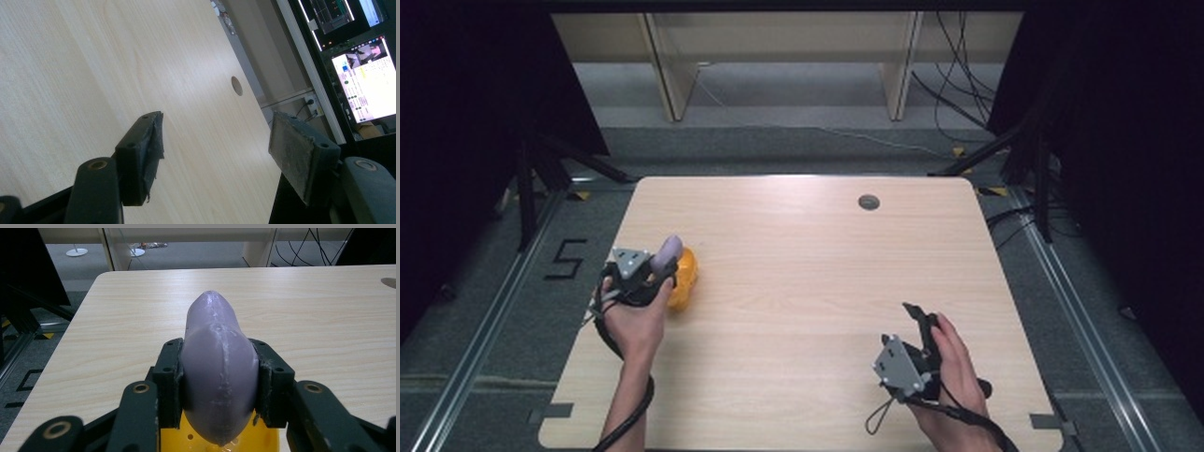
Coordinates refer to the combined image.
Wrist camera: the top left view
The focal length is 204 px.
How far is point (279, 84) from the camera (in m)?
1.826
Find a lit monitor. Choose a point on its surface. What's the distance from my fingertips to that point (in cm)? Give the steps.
Where the fingertips would meet: at (213, 123), depth ≈ 11.2 cm
Lit monitor: at (369, 78), depth ≈ 124.9 cm
Ahead = object depth - fingertip depth = 124.9 - 11.2 = 113.7 cm
Right of the fingertips ≈ 105.5 cm
Down from the fingertips ≈ -21.1 cm
Total distance = sqrt(ahead^2 + right^2 + down^2) = sqrt(113.7^2 + 105.5^2 + (-21.1)^2) = 156.5 cm
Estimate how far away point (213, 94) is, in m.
0.383
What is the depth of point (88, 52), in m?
0.206
